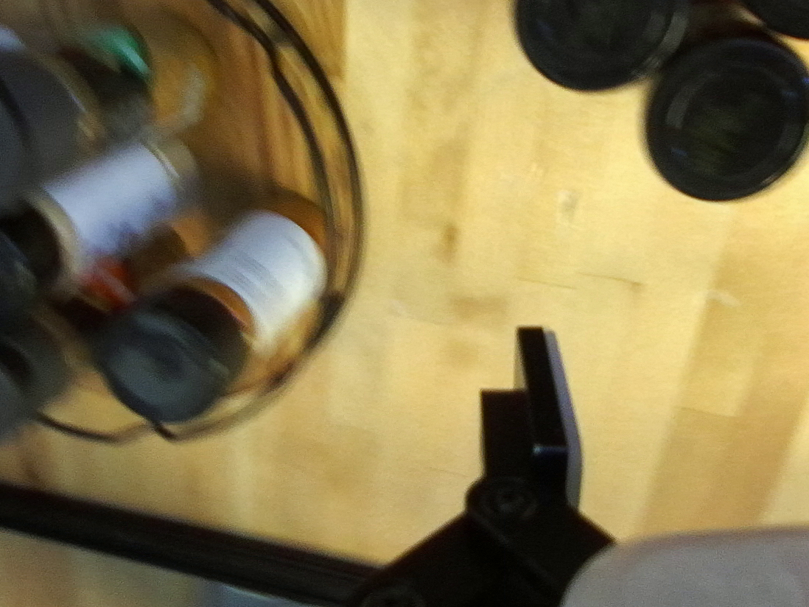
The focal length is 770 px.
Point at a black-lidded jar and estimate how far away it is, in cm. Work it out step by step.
Location: (732, 104)
Endpoints: (663, 72), (797, 161)
Apparent size = √((797 − 663)² + (161 − 72)²) = 161 px
Actual size ≈ 4.2 cm
Distance from the camera = focal length × actual size ÷ apparent size = 770 × 4.2 ÷ 161 = 20.1 cm
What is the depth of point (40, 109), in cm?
21.4
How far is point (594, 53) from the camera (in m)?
0.199
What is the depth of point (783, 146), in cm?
20.0
